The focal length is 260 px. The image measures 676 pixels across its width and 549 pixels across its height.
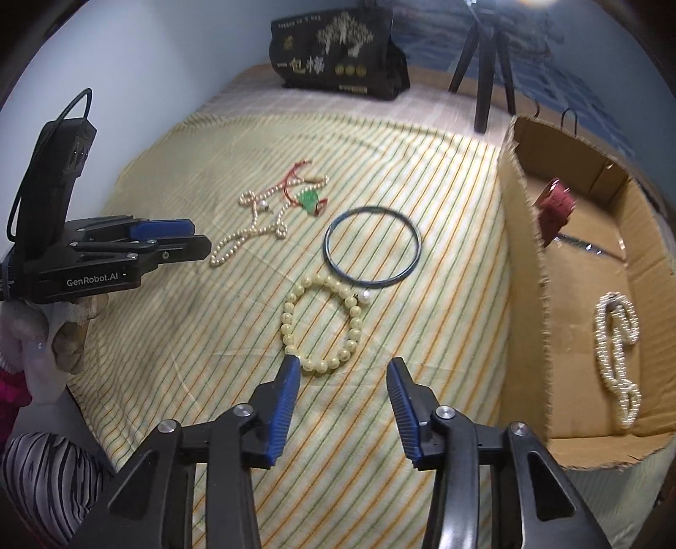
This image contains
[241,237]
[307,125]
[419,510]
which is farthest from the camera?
[307,125]

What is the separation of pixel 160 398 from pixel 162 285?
0.354 feet

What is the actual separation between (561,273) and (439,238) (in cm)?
10.9

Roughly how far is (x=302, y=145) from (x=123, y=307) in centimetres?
26.9

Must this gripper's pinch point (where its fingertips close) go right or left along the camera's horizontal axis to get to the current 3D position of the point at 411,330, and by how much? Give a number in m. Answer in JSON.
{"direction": "right", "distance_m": 0.044}

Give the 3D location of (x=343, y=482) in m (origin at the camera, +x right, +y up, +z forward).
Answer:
(0.002, -0.114, 0.127)

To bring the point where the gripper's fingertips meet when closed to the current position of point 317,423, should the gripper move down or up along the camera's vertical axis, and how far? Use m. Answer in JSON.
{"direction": "down", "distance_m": 0.043}

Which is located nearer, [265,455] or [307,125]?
[265,455]

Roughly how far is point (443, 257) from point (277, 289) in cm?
12.2

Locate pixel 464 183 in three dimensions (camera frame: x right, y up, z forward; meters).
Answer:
(0.113, 0.100, 0.201)

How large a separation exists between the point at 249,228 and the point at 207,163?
0.524 ft

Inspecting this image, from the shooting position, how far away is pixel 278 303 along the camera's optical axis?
0.595 ft

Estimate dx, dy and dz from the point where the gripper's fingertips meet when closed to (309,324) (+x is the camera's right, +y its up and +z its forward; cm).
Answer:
(-2.2, 1.6, 4.2)

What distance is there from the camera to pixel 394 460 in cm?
12.9

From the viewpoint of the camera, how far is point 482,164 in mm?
208

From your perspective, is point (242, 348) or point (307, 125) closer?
point (242, 348)

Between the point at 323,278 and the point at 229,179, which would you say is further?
the point at 229,179

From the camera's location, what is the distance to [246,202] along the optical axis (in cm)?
22.9

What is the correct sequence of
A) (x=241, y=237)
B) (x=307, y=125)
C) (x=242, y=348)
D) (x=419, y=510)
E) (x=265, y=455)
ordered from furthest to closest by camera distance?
(x=307, y=125) → (x=241, y=237) → (x=242, y=348) → (x=419, y=510) → (x=265, y=455)

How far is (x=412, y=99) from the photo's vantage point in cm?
28.4

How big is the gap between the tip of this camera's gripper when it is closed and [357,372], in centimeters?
2.9

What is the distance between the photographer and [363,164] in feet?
0.744

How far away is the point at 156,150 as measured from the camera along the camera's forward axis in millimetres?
337

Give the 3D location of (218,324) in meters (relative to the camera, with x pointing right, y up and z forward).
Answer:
(-0.093, -0.024, 0.183)

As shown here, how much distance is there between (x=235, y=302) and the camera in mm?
188

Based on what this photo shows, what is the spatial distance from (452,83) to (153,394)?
54.6 centimetres

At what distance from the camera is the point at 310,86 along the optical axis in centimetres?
33.0
